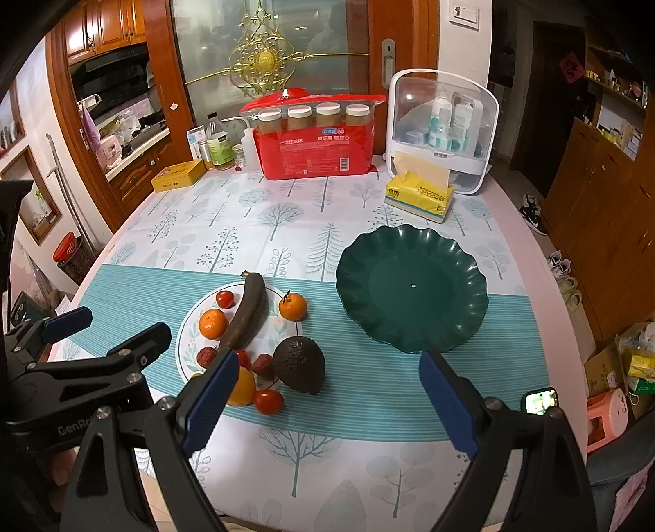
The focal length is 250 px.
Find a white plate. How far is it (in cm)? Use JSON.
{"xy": [276, 327], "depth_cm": 34.5}
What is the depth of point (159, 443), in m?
0.051
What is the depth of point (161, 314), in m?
0.364
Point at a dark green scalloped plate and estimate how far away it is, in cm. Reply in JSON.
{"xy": [408, 283], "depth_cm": 37.3}
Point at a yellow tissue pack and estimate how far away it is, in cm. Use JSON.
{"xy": [410, 192], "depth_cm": 46.1}
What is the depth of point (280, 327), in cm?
34.5
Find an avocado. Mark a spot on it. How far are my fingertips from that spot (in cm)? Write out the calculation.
Where the fingertips would meet: at (330, 350), depth ≈ 12.9 cm
Avocado: at (299, 361), depth ≈ 25.9 cm
Forward = object depth − fingertip depth = 25.9 − 12.9 = 13.0 cm
Right of the fingertips ≈ -3.3 cm
Down from the fingertips ≈ 4.9 cm
Straight-line distance = √(forward² + right² + down²) = √(13.0² + (-3.3)² + 4.9²) = 14.3 cm
